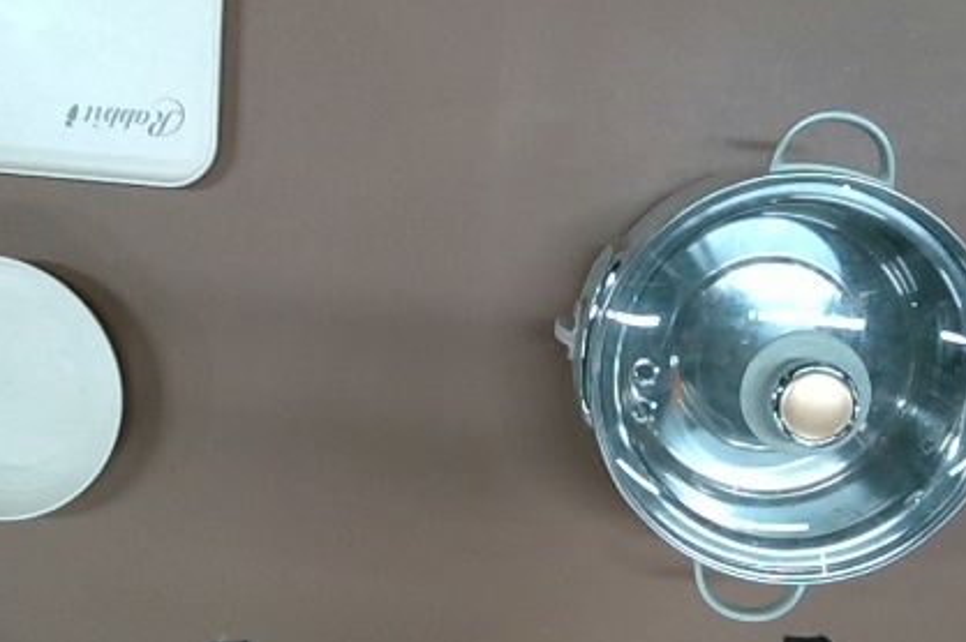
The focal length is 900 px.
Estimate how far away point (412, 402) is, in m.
0.658
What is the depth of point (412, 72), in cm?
62.6
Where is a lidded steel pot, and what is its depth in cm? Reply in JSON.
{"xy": [803, 377], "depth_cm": 46.0}
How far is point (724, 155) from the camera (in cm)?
62.3
